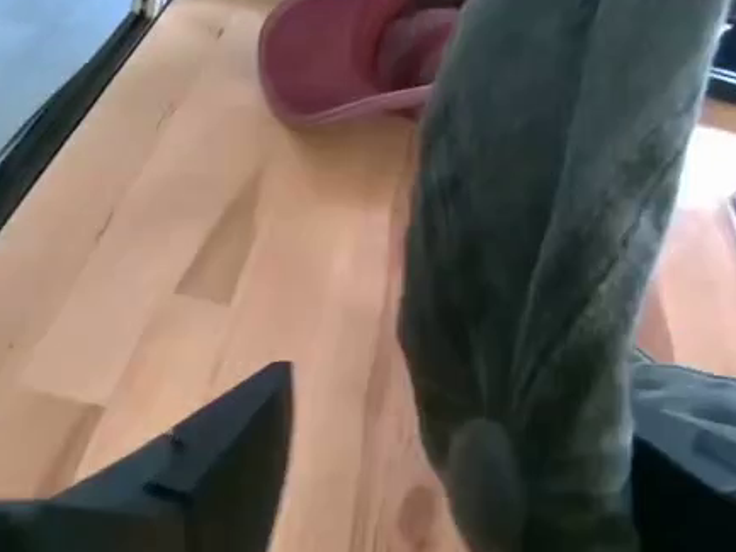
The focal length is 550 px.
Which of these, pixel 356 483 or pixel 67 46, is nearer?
pixel 356 483

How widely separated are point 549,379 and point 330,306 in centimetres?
24.5

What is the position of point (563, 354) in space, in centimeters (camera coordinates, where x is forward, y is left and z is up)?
(7.3, -2.6, -1.0)

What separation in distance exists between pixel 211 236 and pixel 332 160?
4.19 inches

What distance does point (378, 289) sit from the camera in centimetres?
32.8

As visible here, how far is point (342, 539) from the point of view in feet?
0.79

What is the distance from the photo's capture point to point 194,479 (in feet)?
0.20

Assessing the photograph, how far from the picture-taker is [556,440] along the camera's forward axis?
0.240ft

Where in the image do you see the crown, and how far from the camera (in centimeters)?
(565, 236), 7.3 centimeters

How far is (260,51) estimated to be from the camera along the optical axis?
1.260 ft

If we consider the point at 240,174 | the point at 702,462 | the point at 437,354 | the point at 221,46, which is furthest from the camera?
the point at 221,46

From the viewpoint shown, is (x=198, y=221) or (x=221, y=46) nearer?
(x=198, y=221)

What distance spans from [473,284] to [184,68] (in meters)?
0.40

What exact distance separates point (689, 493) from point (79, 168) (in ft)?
1.18

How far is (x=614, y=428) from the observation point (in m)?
0.07

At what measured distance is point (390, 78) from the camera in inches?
16.70

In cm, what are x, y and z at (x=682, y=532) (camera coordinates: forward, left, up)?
(6.3, -3.7, -3.0)

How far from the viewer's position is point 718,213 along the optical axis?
1.426 feet
